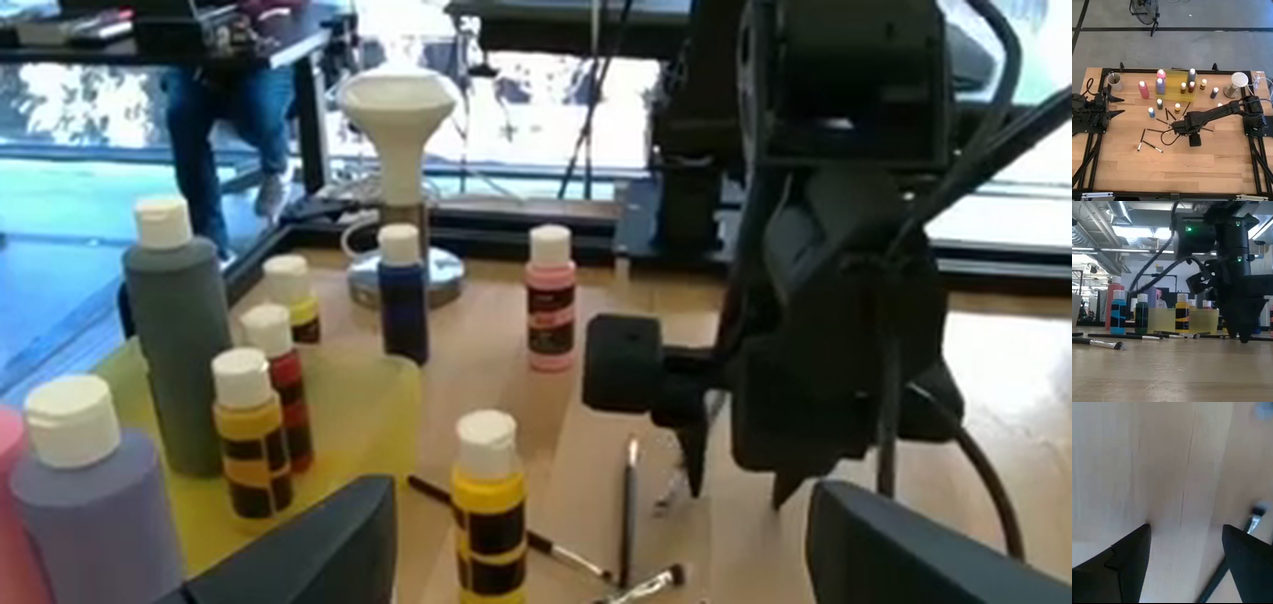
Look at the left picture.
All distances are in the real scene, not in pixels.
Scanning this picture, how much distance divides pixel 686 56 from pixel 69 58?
1763mm

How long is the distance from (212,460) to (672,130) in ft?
1.414

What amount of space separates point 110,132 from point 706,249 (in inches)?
129.61

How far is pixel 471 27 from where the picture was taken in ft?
4.398

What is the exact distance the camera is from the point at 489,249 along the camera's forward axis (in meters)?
0.839

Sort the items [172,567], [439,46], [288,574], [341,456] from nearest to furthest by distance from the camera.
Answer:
[288,574], [172,567], [341,456], [439,46]

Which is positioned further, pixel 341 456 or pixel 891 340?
pixel 341 456

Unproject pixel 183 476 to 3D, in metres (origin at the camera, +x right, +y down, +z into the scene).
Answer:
(-0.209, 0.104, 0.533)

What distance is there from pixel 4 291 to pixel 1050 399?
285.7cm

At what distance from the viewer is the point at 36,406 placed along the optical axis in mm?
303

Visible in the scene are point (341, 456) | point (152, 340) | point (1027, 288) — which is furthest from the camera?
point (1027, 288)

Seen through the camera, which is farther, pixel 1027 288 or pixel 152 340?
pixel 1027 288

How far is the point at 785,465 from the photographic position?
408 mm

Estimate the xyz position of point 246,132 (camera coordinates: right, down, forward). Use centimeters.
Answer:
(-80.5, -46.5, 255.2)

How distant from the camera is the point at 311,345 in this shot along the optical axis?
0.585 metres

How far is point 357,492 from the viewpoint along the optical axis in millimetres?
98

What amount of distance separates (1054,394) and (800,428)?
1.114ft

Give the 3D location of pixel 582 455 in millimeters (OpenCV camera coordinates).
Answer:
(27, 94, 564)

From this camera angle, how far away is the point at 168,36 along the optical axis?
2.048 metres

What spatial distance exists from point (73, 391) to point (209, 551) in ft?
0.649

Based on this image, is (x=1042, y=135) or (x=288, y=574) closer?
(x=288, y=574)

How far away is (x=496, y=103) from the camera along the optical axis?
342.2cm

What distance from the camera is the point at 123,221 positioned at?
3.214 meters
